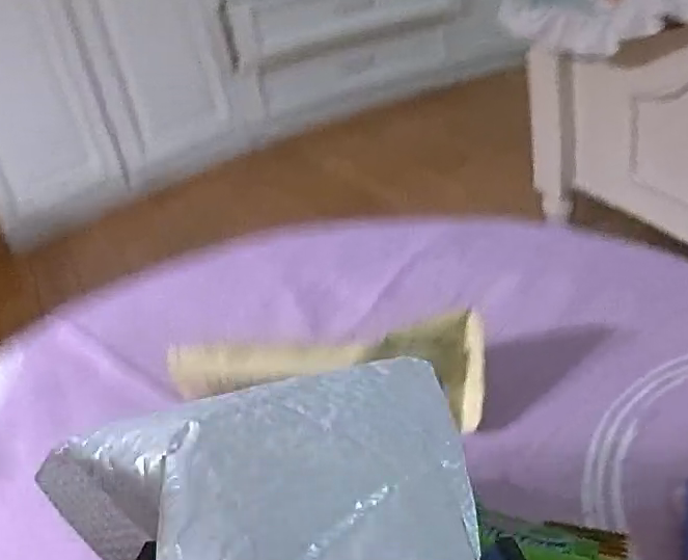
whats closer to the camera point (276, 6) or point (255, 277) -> point (255, 277)
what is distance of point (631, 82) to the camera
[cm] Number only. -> 101
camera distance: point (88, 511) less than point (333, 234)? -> yes
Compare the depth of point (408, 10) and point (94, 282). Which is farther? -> point (408, 10)
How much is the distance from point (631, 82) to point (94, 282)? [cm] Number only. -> 137
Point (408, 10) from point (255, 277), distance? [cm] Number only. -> 216
